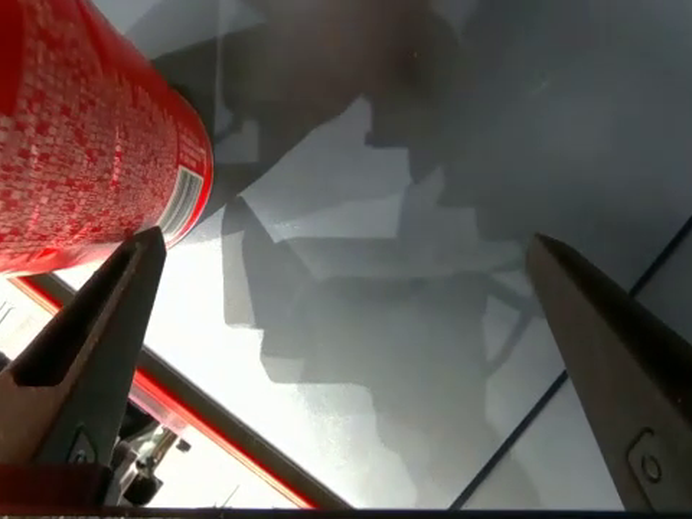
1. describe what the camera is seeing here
two dark gripper fingers reach in from the lower left and right over a shiny, pale grey surface covered in shadows. a red printed can with a barcode sits at the upper left, partly out of frame. a dark cable or line crosses the right side, and a red-trimmed edge runs along the lower left with some metal parts beyond it.
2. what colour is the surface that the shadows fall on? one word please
grey
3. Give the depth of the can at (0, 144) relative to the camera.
approximately 6.3 cm
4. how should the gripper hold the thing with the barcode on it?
gently around its sides, without crushing it
